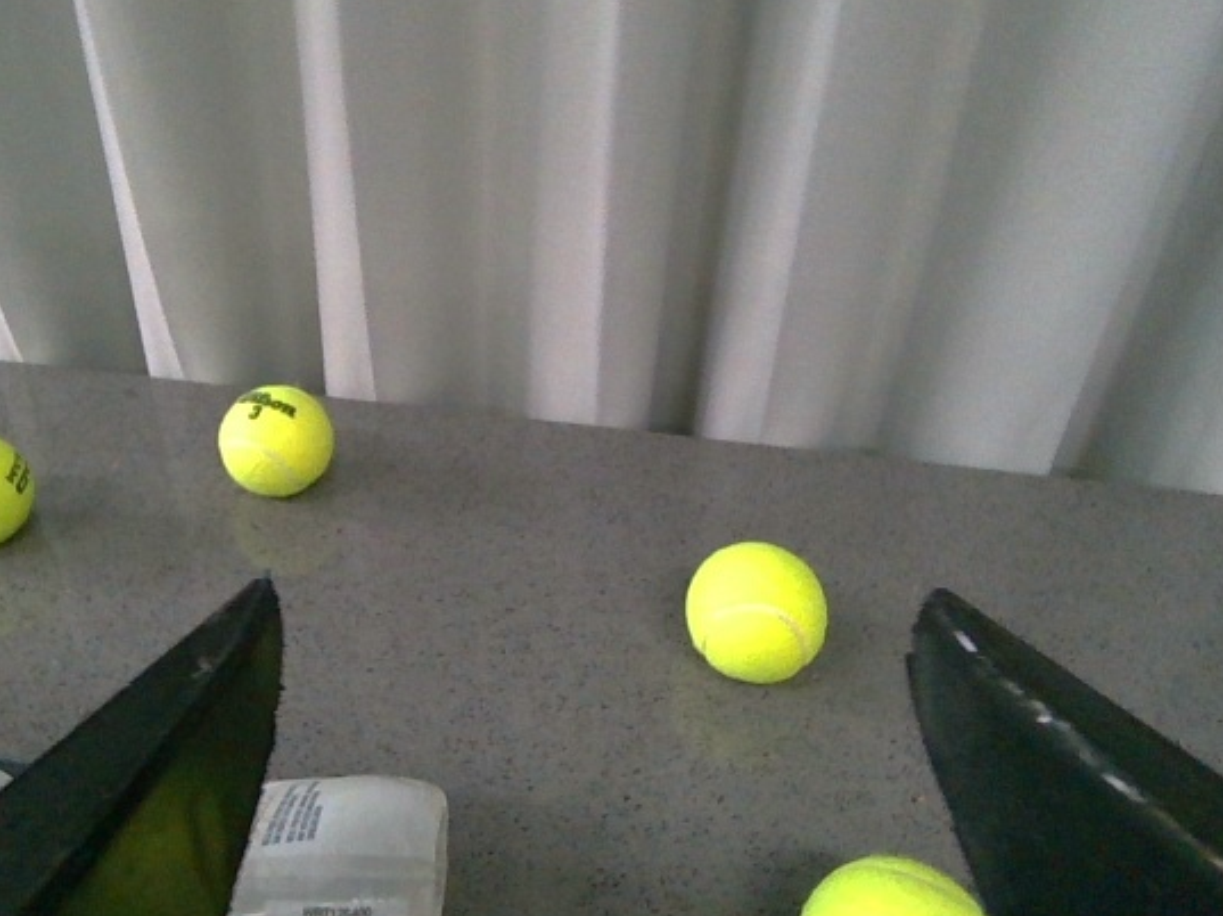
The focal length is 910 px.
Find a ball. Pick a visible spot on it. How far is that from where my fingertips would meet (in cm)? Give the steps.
Where the fingertips would meet: at (577, 608), depth ≈ 10.0 cm
Ball: at (757, 600), depth ≈ 42.5 cm
Ahead = object depth − fingertip depth = 42.5 − 10.0 = 32.5 cm
Right of the fingertips ≈ 11.0 cm
Down from the fingertips ≈ 6.9 cm
Total distance = √(ahead² + right² + down²) = √(32.5² + 11.0² + 6.9²) = 35.0 cm
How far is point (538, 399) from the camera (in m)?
0.676
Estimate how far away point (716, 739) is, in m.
0.425
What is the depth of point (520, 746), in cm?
41.9
